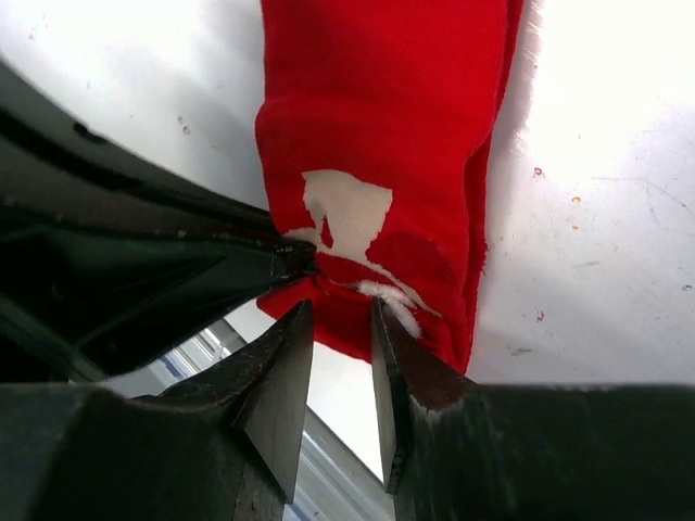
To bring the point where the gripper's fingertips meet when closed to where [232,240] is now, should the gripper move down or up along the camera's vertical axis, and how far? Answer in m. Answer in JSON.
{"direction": "up", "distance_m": 0.024}

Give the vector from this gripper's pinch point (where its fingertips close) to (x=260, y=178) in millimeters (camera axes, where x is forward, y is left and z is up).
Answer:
(23, 34, 51)

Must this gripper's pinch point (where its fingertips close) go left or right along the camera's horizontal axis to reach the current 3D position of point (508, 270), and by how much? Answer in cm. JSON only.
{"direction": "right", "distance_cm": 5.0}

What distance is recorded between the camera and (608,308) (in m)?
0.114

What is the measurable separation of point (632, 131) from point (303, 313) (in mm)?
98

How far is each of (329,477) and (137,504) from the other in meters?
0.204

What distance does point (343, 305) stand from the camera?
15.7 cm

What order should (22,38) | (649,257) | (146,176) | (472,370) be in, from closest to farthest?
(649,257), (146,176), (472,370), (22,38)

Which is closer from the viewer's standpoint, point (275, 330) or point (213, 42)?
point (275, 330)

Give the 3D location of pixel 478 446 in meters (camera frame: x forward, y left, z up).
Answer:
(0.032, -0.009, -0.014)

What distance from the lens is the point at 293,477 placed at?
10.9 centimetres

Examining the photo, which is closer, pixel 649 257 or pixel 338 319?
pixel 649 257

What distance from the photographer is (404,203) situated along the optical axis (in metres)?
0.127

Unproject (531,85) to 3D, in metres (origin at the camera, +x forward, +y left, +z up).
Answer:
(0.104, -0.043, 0.043)

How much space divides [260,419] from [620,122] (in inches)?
3.94

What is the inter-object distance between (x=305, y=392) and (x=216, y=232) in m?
0.056

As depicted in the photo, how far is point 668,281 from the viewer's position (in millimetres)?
103

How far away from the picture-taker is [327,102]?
13.0 cm

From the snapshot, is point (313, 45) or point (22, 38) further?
point (22, 38)

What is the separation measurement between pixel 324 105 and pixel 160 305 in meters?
0.082

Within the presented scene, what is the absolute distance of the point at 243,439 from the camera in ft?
0.211

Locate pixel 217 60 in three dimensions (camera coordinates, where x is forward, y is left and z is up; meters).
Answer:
(0.161, 0.053, 0.075)

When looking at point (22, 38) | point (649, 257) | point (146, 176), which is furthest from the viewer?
point (22, 38)

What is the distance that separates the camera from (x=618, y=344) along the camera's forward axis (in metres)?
0.115

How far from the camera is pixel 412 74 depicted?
11.4cm

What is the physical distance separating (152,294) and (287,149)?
6.3cm

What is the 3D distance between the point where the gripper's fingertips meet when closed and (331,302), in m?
0.010
